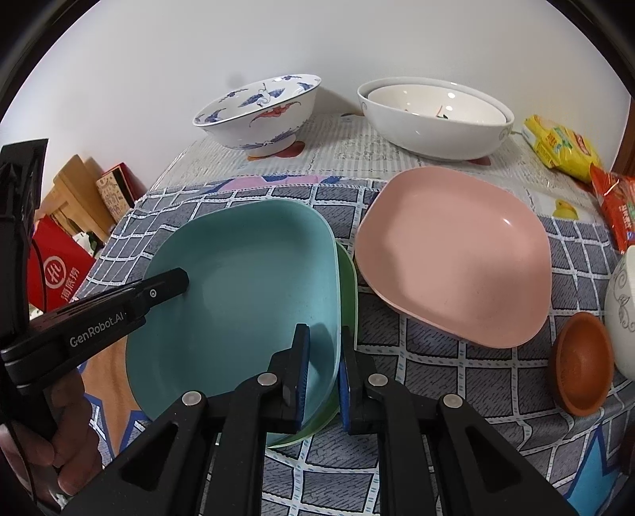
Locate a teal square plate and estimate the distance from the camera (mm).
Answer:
[245, 285], 165 mm

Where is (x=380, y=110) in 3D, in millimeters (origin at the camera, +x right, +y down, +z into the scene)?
(57, -157, 199)

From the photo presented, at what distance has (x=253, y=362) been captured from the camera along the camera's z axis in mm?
141

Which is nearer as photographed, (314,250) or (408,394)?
(408,394)

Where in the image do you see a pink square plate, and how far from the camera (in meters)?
[457, 253], 0.163 meters

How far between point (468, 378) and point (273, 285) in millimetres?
139

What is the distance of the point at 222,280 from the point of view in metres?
0.17

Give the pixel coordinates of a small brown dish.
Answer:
(584, 361)

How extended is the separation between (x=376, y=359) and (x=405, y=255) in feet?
0.25

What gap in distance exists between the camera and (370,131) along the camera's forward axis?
0.983 ft

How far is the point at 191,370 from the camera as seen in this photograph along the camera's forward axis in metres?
0.14

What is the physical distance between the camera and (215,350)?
0.15m

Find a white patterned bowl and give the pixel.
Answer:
(623, 309)

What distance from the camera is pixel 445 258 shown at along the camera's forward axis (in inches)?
6.38

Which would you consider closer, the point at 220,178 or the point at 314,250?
the point at 314,250

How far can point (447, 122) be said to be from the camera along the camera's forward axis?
0.17 meters

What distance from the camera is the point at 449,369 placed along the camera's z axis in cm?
12.6

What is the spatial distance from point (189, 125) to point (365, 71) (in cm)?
36.0

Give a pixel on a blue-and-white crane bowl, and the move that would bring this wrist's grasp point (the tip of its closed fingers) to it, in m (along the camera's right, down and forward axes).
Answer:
[258,115], offset (-0.069, -0.200, 0.085)

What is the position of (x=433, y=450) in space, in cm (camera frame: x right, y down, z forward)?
(3.4, 5.6, 5.5)

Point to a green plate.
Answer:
(349,278)

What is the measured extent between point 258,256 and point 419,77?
353 millimetres
